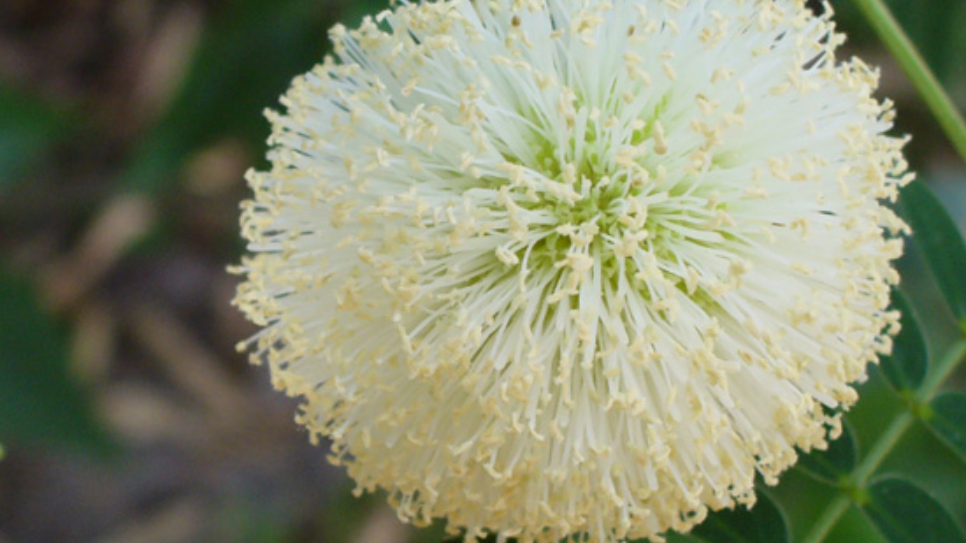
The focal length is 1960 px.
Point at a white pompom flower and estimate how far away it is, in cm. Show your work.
Position in the image: (578, 243)
Endpoints: (253, 348), (898, 139)
Size in the image = √((898 - 253)² + (348 - 139)²) = 678 px
Real size ≈ 2.5 cm
Distance from the camera = focal length × real size / size in the image = 1960 × 2.5 / 678 = 7.2 cm
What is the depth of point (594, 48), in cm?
7.1
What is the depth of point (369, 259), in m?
0.069
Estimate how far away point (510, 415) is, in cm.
6.8
